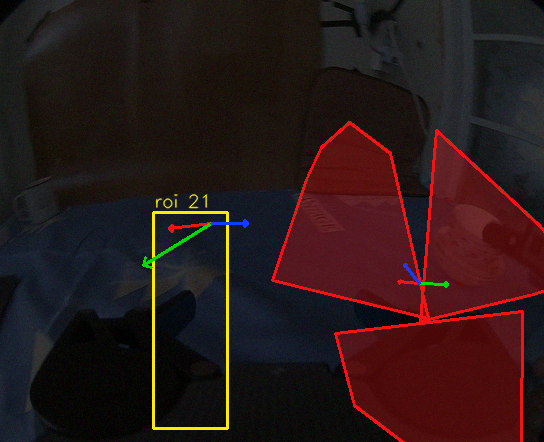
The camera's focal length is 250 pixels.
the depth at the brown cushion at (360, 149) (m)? About 0.587 metres
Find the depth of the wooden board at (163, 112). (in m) About 0.473 metres
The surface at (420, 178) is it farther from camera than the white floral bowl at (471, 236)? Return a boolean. True
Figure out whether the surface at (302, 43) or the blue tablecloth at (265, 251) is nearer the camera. The blue tablecloth at (265, 251)
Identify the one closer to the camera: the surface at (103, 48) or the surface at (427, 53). The surface at (103, 48)
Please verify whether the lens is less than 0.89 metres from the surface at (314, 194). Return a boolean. True
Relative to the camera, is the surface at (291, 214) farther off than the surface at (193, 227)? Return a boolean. True
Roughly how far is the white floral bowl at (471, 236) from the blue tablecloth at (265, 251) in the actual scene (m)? About 0.254 metres
